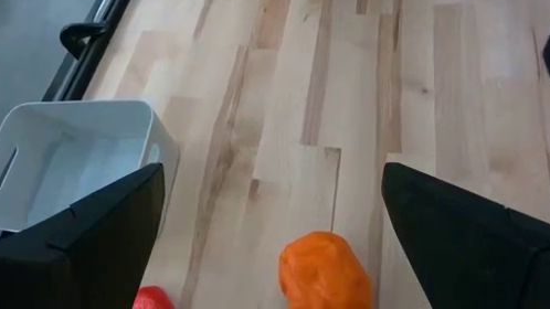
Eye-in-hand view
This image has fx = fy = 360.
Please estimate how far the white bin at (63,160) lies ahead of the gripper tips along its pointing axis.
roughly 30.7 cm
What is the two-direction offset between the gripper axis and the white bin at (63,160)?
left: 23.9 cm, then down: 15.5 cm
